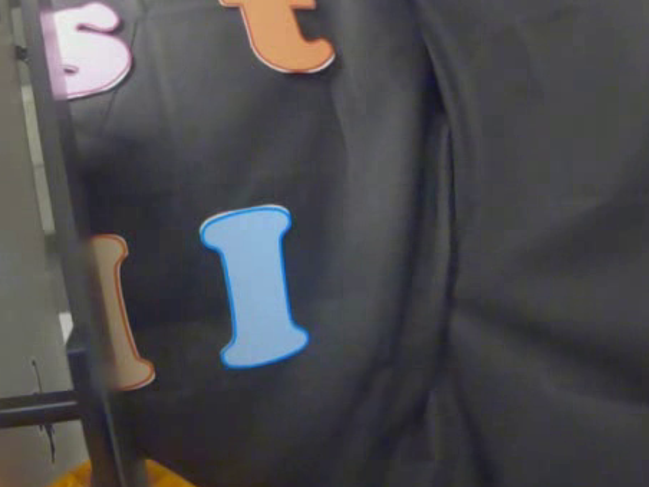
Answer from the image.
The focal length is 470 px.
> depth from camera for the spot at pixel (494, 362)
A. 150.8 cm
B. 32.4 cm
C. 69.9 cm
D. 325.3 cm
C
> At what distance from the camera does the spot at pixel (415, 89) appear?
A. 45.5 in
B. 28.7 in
B
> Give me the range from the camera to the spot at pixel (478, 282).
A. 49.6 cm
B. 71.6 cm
B
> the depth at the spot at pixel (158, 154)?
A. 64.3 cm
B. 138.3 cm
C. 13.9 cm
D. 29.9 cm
A
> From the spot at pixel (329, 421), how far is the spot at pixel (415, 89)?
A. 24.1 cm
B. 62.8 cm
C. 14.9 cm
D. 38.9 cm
B
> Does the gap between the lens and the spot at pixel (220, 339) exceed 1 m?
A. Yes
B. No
B
